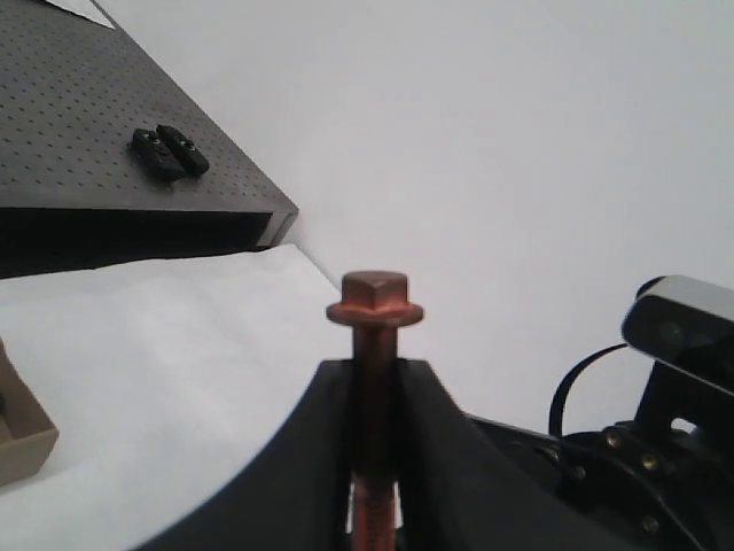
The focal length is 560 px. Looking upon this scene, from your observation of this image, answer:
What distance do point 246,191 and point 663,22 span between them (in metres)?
0.605

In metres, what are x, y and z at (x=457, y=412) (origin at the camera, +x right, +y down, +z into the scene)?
(0.014, 0.026, 0.092)

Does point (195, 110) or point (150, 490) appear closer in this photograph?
point (150, 490)

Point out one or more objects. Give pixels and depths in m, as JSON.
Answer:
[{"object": "bolt", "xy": [375, 308], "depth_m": 0.108}]

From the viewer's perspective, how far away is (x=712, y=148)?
635mm

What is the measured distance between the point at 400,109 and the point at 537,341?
38.1cm

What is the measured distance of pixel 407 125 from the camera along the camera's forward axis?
832 mm

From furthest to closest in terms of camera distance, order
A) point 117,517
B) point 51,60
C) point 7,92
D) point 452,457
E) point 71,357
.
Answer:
point 51,60, point 7,92, point 71,357, point 117,517, point 452,457

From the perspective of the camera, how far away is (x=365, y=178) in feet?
2.883

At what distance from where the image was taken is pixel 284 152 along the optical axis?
963 millimetres

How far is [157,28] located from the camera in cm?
111.4

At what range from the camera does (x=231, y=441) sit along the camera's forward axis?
0.559m

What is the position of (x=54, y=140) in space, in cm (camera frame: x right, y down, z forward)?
(-37.9, -13.3, 69.1)

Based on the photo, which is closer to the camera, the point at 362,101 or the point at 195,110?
the point at 362,101

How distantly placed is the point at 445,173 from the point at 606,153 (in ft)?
0.693

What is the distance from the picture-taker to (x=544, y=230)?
0.735 meters

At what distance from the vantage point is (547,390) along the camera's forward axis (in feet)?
2.448

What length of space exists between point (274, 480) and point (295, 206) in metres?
0.894
